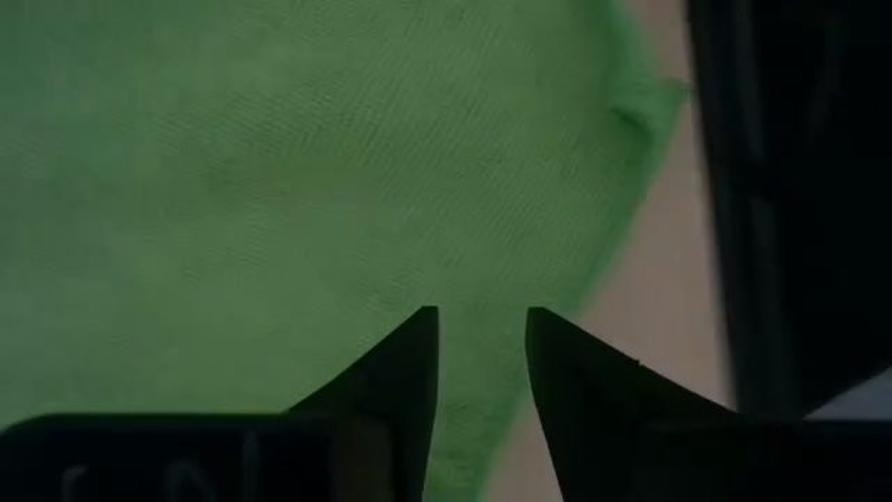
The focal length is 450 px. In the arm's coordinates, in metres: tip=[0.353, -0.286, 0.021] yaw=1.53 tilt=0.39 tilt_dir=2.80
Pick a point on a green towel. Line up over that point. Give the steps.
Green towel: at (298, 166)
Spot straight below the gripper: (473, 320)
Offset right in the image ≈ -0.050 m
Offset up in the image ≈ 0.044 m
Image right, in the arm's axes = (cos(yaw), sin(yaw)) = (cos(1.53), sin(1.53)) = (0.041, 0.999)
Image up, in the arm's axes = (-sin(yaw), cos(yaw)) = (-0.999, 0.041)
Move = offset right × image right + offset up × image up = -0.050 × (0.041, 0.999) + 0.044 × (-0.999, 0.041) = (-0.046, -0.048) m
Goal = tip + move = (0.353, -0.286) + (-0.046, -0.048) = (0.307, -0.334) m
Length of the move = √((-0.046)² + (-0.048)²) = 0.066 m
Lined up before the move (within 0.02 m)? 0.066 ≥ 0.02, so no
